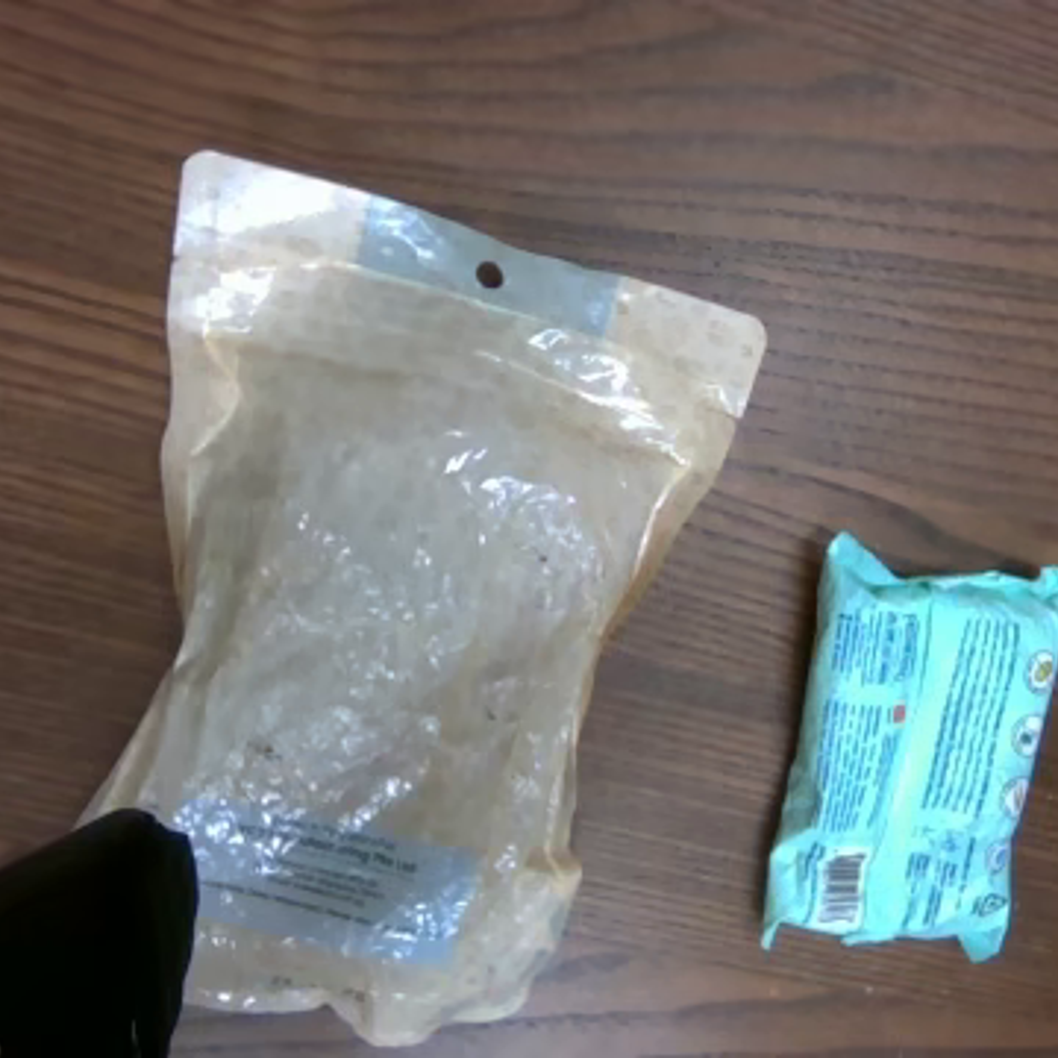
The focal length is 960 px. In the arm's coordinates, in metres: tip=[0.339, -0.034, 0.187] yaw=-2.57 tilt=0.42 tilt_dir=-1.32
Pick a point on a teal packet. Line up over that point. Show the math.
Teal packet: pixel (938, 645)
Spot straight below the gripper: (540, 624)
Gap right in the image ≈ 0.115 m
Gap up in the image ≈ -0.008 m
Image right, in the arm's axes = (cos(yaw), sin(yaw)) = (cos(-2.57), sin(-2.57)) = (-0.841, -0.541)
Image up, in the arm's axes = (-sin(yaw), cos(yaw)) = (0.541, -0.841)
Move = gap right * image right + gap up * image up = 0.115 * (-0.841, -0.541) + (-0.008) * (0.541, -0.841) = (-0.101, -0.055) m
New position = tip + move = (0.339, -0.034) + (-0.101, -0.055) = (0.238, -0.089) m
Length of the move = sqrt((-0.101)^2 + (-0.055)^2) = 0.115 m
Lined up to begin with (within 0.02 m)? 0.115 >= 0.02, so no
